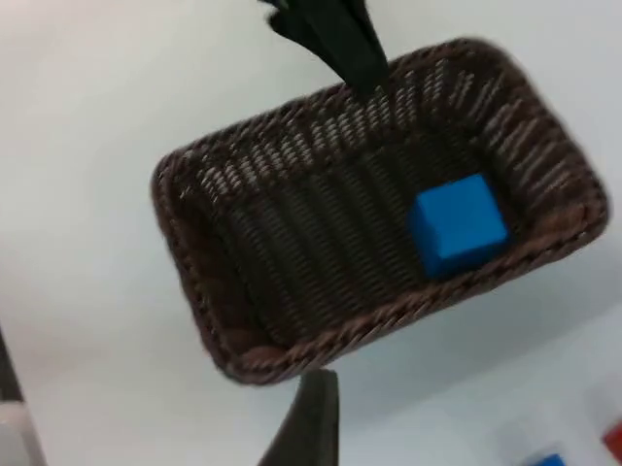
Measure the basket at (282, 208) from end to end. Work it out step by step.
Real size ~ 29.6 cm
Edges: (183, 284), (563, 129)
Size in the image = sqrt((563 - 183)**2 + (284 - 129)**2) = 410 px
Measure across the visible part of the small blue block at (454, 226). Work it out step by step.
Real size ~ 6.5 cm
Edges: (415, 241), (498, 211)
Size in the image = sqrt((498 - 415)**2 + (241 - 211)**2) = 88 px
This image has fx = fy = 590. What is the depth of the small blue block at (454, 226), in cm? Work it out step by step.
Distance from the camera = focal length * real size / size in the image = 590 * 6.5 / 88 = 43.6 cm
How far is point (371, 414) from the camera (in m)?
0.432
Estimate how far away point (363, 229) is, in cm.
47.9
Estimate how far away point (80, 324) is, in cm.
46.6
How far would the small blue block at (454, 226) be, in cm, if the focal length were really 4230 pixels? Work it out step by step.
Distance from the camera = focal length * real size / size in the image = 4230 * 6.5 / 88 = 312.4 cm
